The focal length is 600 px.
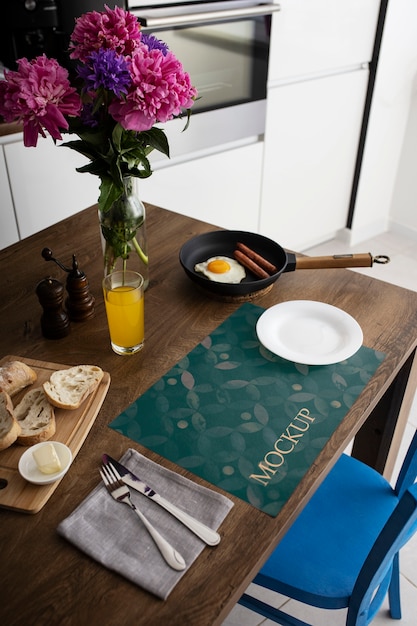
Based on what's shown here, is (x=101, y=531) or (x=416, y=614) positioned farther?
(x=416, y=614)

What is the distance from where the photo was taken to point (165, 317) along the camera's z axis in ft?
4.25

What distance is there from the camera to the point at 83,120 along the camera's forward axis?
109 centimetres

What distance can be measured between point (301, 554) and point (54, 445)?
1.85ft

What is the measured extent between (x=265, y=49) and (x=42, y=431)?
76.6 inches

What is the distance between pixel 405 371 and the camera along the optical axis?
1.36 meters

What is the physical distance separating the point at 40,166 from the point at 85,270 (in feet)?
2.53

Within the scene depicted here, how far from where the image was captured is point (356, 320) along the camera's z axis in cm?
129

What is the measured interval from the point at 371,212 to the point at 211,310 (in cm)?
225

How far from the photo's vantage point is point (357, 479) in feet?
4.44

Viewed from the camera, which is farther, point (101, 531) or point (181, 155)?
point (181, 155)

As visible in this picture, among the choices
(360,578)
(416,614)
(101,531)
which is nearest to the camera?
(101,531)

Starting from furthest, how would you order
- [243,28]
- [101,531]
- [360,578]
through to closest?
[243,28] > [360,578] > [101,531]

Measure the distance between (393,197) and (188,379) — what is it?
103 inches

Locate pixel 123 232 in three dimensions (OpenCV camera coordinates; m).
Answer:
(-0.17, -0.16, 1.22)

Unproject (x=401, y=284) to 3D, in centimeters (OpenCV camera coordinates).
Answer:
(96, -14, 299)

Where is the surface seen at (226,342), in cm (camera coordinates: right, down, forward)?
(4, 6, 123)

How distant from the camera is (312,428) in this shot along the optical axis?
40.6 inches

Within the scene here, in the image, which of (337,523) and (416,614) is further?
(416,614)

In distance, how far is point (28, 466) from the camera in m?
0.93

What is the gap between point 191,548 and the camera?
0.84 m

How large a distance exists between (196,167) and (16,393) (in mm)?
1571

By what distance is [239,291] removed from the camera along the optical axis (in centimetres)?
132
